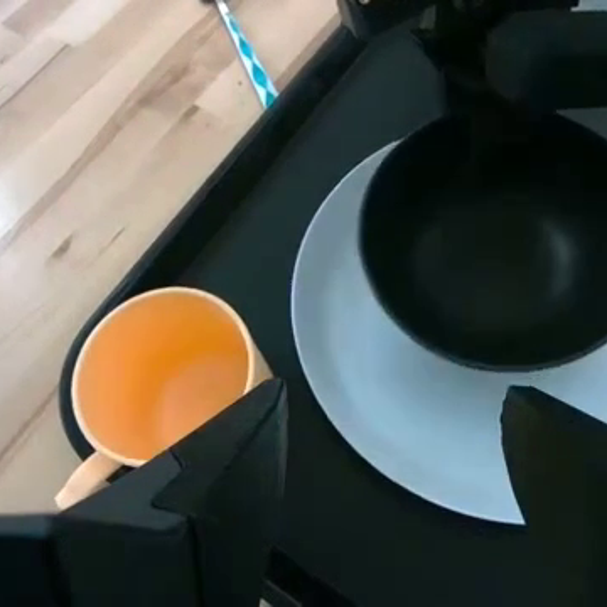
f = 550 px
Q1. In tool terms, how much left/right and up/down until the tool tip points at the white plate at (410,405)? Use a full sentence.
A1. The planar move that aligns the end effector with the white plate at (410,405) is 3.0 centimeters right and 11.8 centimeters down.

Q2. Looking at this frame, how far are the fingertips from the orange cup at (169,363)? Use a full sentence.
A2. Measured from the fingertips, the orange cup at (169,363) is 24.9 centimeters away.

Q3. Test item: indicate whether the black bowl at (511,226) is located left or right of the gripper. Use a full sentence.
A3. To grasp the black bowl at (511,226), the jaws have to slide right.

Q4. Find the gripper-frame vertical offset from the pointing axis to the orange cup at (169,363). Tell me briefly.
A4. The gripper should go 8.8 centimeters down.

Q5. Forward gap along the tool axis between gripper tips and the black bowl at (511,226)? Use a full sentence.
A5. Only counting the approach direction, the black bowl at (511,226) is forward of the fingertip plane by 25.3 centimeters.

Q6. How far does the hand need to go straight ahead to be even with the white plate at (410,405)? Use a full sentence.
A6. Ignoring sideways offset, the white plate at (410,405) is ahead of the fingertips along the approach axis by 20.3 centimeters.

